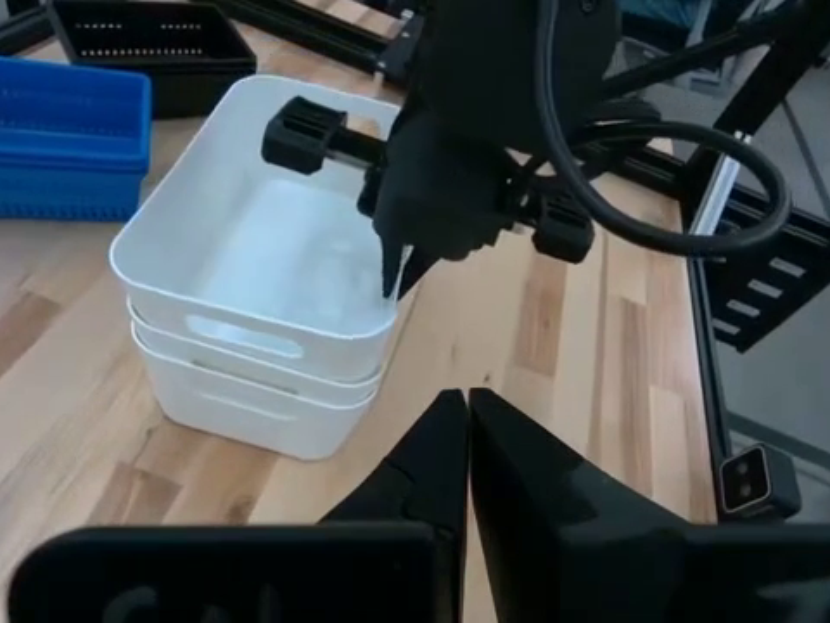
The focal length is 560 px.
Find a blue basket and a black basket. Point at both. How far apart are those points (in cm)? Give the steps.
Blue basket: at (19, 128), depth ≈ 45.6 cm
Black basket: at (139, 35), depth ≈ 55.2 cm
Difference in the image plane ≈ 13.5 cm
Depth difference = 55.2 - 45.6 = 9.6 cm
Distance = sqrt(difference in the image plane^2 + depth difference^2) = sqrt(13.5^2 + 9.6^2) = 16.6 cm
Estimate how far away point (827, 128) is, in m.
3.430
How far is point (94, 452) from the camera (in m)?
0.329
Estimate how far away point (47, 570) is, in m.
0.036
